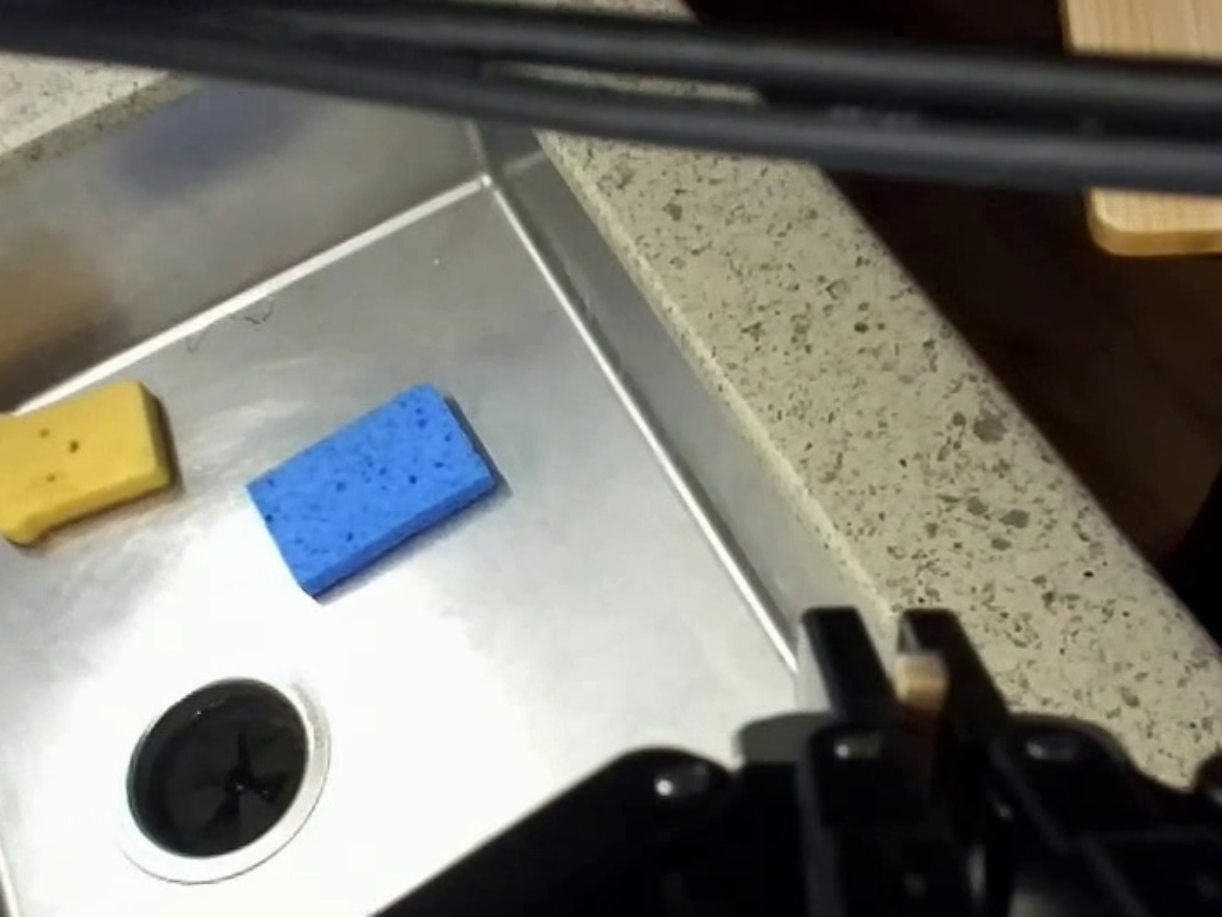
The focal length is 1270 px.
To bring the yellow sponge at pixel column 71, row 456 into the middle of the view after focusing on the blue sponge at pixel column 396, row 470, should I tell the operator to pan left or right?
left
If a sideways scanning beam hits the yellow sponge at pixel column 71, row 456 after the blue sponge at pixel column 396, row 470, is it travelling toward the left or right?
left
